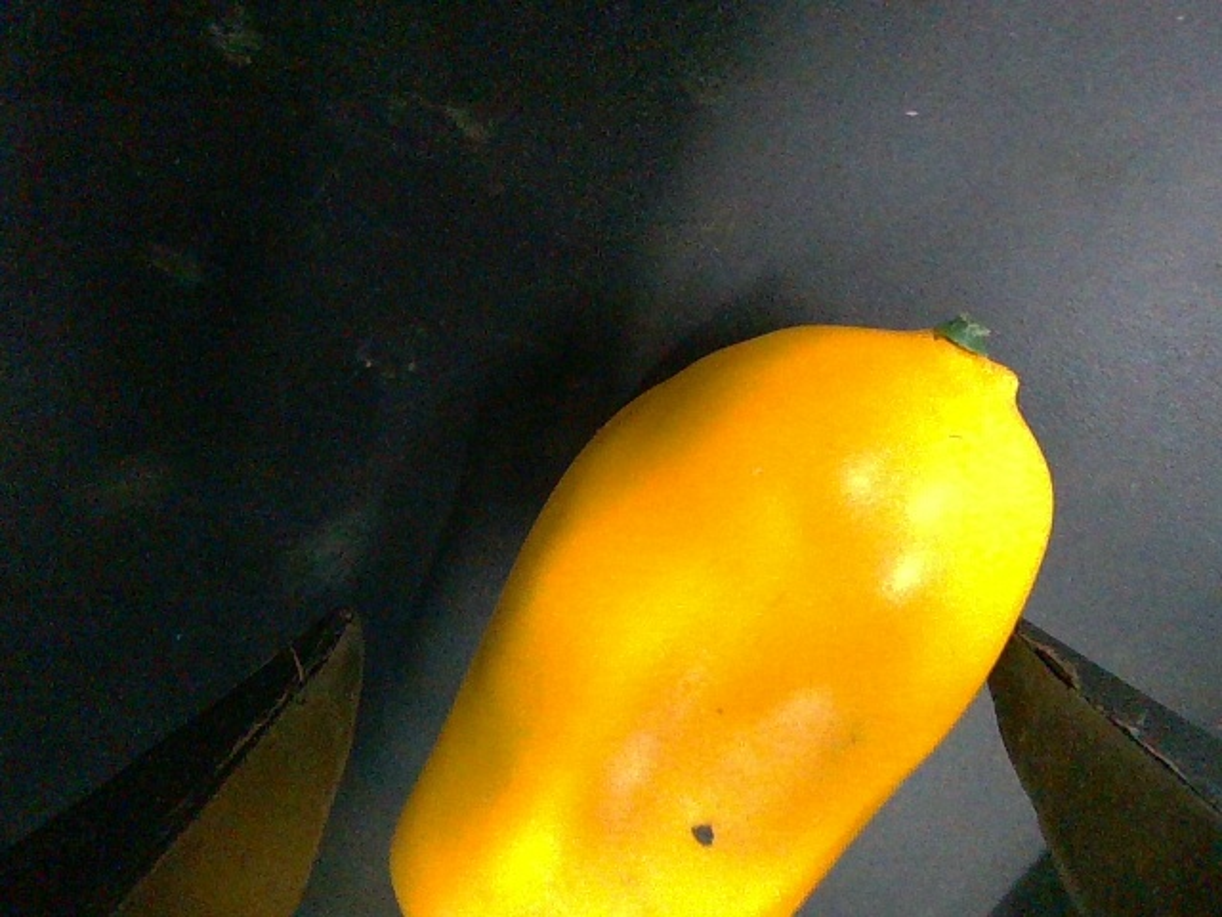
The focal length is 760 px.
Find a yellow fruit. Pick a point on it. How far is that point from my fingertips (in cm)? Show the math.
Where the fingertips would meet: at (671, 638), depth: about 10.0 cm
Yellow fruit: at (770, 583), depth: about 8.4 cm
Forward = object depth - fingertip depth = 8.4 - 10.0 = -1.6 cm
Right of the fingertips: about 1.0 cm
Down from the fingertips: about -1.0 cm
Total distance = sqrt(forward^2 + right^2 + down^2) = sqrt((-1.6)^2 + 1.0^2 + (-1.0)^2) = 2.1 cm
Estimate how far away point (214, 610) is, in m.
0.146
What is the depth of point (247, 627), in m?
0.146
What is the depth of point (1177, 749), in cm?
7.3
